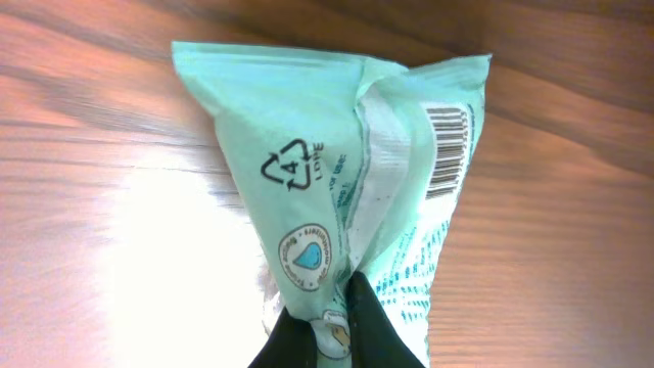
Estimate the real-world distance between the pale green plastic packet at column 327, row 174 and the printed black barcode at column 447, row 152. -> Around 3.5 cm
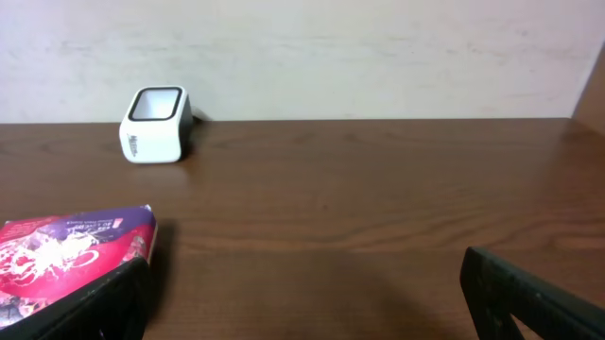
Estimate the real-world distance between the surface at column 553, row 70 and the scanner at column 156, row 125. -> Around 69.1 cm
